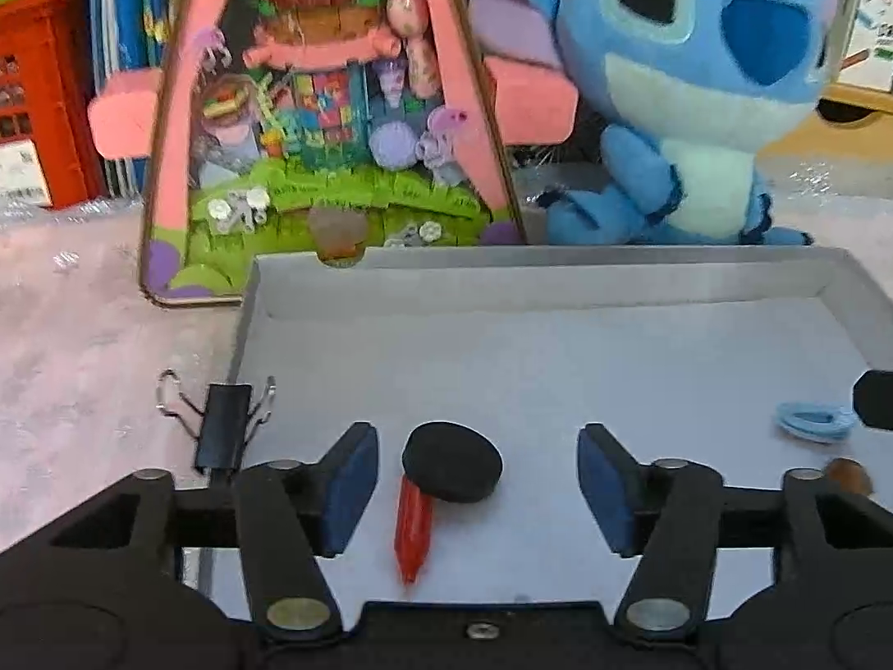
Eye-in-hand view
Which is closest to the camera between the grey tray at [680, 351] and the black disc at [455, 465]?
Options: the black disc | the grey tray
the black disc
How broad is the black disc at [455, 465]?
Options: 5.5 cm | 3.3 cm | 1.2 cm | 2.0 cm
3.3 cm
